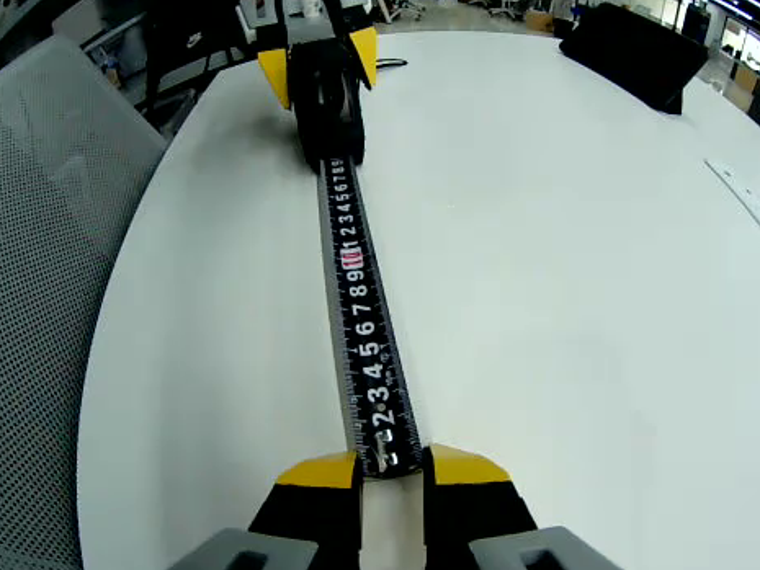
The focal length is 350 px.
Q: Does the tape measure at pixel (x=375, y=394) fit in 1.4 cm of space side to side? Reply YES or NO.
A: NO
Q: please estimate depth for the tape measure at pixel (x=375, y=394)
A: 13 cm
